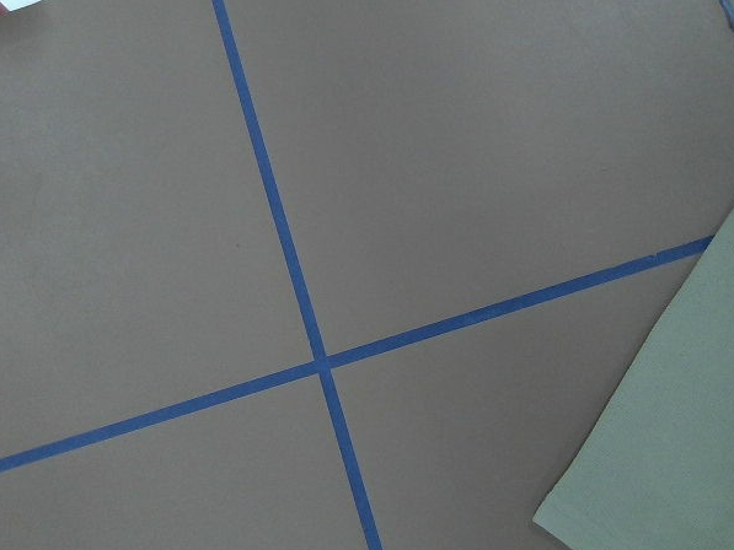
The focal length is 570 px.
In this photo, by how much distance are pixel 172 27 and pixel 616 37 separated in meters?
0.379

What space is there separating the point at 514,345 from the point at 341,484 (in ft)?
0.545

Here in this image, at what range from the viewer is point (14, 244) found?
1.570ft

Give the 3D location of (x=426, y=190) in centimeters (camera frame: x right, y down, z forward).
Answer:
(4.7, -6.8, 46.1)

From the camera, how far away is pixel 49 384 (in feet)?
1.490

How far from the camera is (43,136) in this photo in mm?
495

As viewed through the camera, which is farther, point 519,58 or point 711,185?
point 519,58

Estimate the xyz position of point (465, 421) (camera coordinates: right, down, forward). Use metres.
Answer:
(0.073, 0.109, 0.426)

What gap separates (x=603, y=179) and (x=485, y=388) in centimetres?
18.8

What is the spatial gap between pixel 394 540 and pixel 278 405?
0.425 feet

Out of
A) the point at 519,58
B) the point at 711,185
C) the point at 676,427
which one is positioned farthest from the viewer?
the point at 519,58

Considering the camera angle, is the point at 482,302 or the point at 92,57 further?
the point at 92,57

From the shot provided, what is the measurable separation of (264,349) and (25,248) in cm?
22.6

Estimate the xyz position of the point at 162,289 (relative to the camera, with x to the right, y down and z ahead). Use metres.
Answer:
(-0.166, 0.012, 0.462)

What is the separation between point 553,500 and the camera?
0.410 meters

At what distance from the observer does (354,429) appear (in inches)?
16.97

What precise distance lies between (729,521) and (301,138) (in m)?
0.427

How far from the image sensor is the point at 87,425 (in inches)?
17.56

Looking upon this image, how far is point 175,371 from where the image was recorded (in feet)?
1.472

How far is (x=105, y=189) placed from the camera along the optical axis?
481 millimetres

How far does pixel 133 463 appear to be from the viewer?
1.437 feet

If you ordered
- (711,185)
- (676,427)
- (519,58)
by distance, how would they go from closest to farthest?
(676,427)
(711,185)
(519,58)

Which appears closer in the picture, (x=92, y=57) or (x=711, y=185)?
(x=711, y=185)
